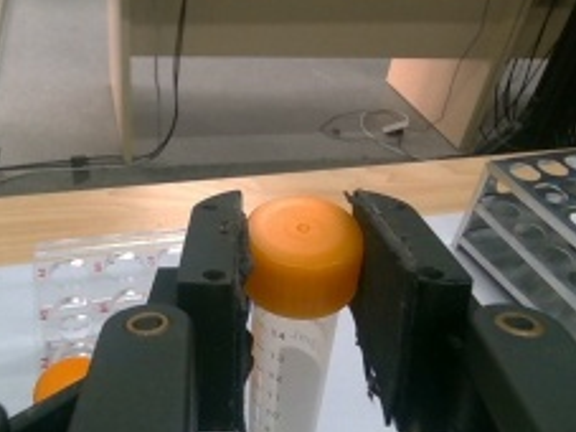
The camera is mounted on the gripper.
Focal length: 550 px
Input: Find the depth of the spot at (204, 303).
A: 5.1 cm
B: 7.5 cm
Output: B
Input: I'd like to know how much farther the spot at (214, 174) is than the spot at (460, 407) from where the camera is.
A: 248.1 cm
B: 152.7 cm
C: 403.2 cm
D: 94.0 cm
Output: B
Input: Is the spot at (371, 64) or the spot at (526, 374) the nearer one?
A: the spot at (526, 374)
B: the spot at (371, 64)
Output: A
